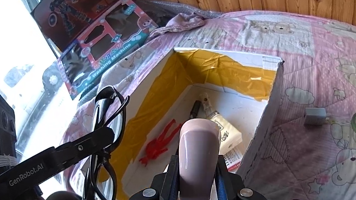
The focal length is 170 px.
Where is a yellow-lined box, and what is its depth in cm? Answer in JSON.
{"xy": [269, 110], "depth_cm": 20.4}
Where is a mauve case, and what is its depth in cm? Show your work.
Location: (199, 156)
Endpoints: (178, 159), (216, 163)
Apparent size = √((216 - 178)² + (163 - 159)²) = 38 px
Actual size ≈ 2.3 cm
Distance from the camera = focal length × actual size / apparent size = 170 × 2.3 / 38 = 10.3 cm
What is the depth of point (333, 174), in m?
0.203
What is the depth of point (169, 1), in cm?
65.5
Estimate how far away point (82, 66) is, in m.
0.602
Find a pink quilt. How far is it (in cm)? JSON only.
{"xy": [335, 153], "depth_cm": 22.0}
